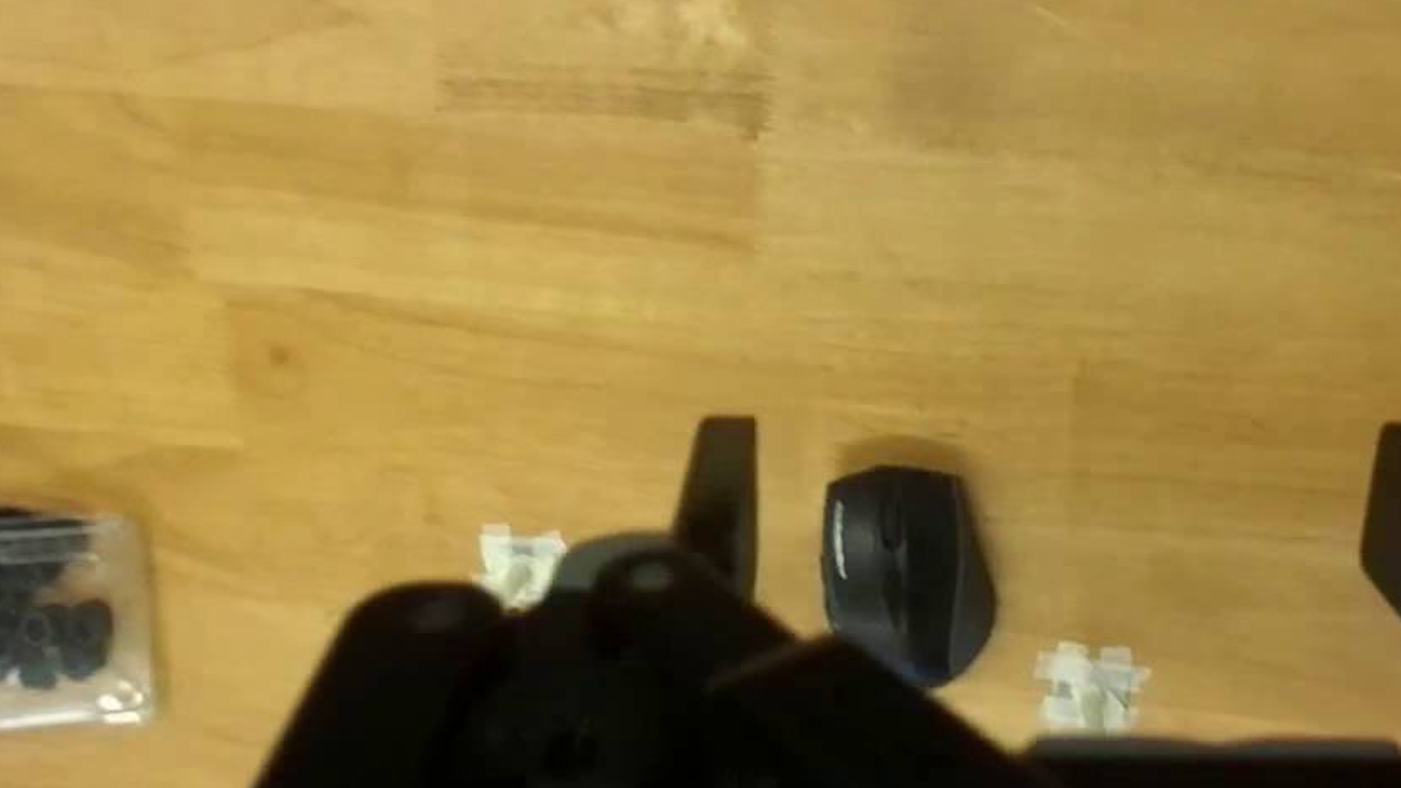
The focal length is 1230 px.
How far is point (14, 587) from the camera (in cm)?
57.2
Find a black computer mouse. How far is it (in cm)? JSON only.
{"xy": [907, 582], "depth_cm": 49.7}
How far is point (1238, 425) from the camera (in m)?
0.494
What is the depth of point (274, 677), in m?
0.585
